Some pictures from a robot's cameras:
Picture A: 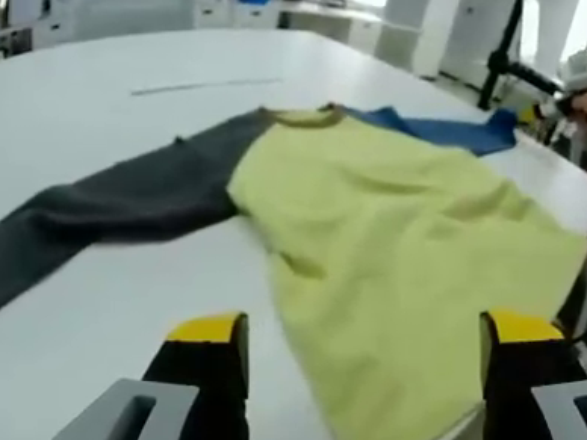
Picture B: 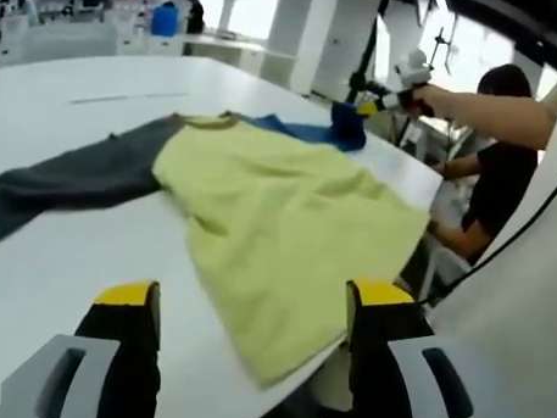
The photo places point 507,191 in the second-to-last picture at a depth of 12.7 inches.
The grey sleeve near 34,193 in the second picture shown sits 6.9 inches from the camera.
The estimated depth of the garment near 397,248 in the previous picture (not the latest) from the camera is 10.3 inches.
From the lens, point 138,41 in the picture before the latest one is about 29.7 inches away.
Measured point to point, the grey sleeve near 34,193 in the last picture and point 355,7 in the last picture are 213.0 inches apart.
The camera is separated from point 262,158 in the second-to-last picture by 13.6 inches.
